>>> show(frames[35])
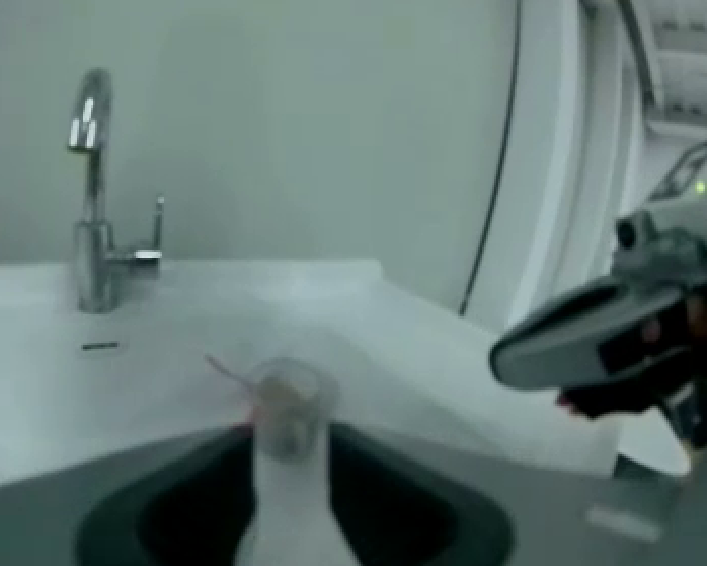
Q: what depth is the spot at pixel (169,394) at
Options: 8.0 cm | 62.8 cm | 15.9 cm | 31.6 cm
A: 31.6 cm
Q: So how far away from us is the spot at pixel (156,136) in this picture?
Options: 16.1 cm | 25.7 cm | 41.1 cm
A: 41.1 cm
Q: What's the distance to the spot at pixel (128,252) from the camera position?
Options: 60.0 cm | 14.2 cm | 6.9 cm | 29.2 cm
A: 29.2 cm
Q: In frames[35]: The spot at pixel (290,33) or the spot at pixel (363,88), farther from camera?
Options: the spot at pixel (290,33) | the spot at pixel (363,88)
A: the spot at pixel (363,88)
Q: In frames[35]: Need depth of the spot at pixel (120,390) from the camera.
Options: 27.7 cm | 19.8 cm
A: 27.7 cm
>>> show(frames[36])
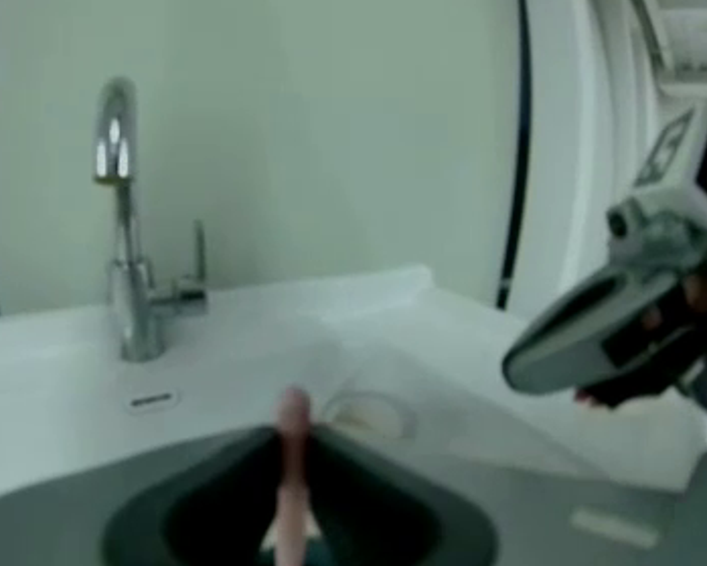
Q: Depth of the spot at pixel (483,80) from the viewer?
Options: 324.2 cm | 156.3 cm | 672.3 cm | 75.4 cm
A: 75.4 cm
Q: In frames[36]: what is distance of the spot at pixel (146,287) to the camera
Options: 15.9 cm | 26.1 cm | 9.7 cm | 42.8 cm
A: 26.1 cm
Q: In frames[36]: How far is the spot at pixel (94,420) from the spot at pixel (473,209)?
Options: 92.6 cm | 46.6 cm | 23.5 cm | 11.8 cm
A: 92.6 cm
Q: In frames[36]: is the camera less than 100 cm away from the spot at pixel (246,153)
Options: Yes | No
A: Yes
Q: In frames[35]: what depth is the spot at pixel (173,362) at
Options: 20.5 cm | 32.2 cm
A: 32.2 cm
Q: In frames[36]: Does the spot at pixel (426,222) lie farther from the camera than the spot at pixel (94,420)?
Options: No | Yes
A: Yes
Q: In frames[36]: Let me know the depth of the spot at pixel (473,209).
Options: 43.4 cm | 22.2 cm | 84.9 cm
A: 84.9 cm
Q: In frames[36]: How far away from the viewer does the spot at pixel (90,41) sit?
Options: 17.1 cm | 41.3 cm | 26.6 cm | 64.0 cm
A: 26.6 cm
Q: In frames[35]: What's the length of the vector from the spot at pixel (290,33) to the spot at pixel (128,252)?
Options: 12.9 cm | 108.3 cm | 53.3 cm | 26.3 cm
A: 53.3 cm
